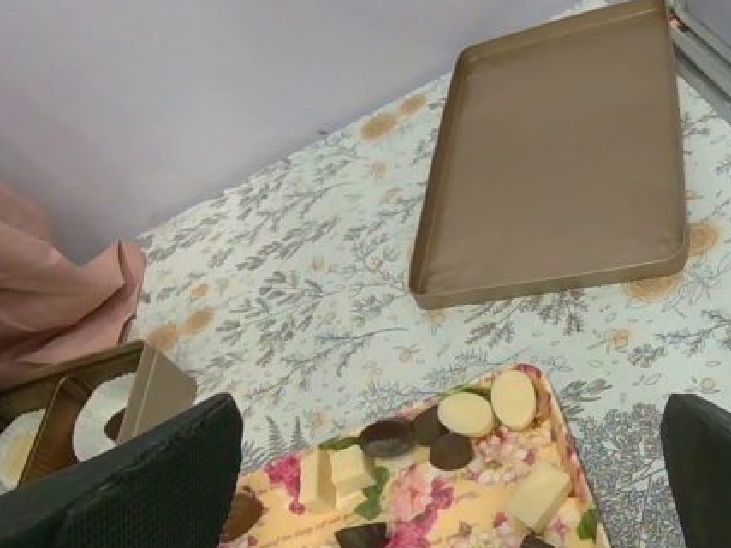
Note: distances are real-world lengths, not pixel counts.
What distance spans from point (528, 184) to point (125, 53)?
1.252 ft

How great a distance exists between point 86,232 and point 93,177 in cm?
6.8

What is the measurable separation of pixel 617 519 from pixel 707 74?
409 mm

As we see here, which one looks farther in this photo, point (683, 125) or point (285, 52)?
point (285, 52)

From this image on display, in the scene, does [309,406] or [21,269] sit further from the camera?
[21,269]

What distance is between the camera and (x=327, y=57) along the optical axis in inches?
28.91

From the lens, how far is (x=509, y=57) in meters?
0.717

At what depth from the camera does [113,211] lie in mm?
806

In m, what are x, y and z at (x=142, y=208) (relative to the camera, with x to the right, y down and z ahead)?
(-0.227, -0.067, 0.807)

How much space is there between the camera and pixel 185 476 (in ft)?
0.397

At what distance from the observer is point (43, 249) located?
64.6 centimetres

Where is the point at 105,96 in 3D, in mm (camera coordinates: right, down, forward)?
(-237, -162, 727)

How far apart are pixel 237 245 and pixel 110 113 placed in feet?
0.559

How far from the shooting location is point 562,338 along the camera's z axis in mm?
476

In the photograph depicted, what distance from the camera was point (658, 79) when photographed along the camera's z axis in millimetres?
593

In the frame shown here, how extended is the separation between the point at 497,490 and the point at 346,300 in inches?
8.93

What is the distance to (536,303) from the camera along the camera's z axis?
0.506 metres

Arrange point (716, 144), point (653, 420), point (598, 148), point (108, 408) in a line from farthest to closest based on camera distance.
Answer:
point (108, 408), point (598, 148), point (716, 144), point (653, 420)

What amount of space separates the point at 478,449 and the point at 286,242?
12.35 inches

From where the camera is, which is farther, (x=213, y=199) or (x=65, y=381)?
(x=213, y=199)

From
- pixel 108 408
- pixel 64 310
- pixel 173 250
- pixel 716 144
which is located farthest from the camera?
pixel 173 250

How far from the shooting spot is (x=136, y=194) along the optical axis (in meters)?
0.796

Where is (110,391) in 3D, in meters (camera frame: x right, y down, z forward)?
(-0.205, 0.096, 0.624)
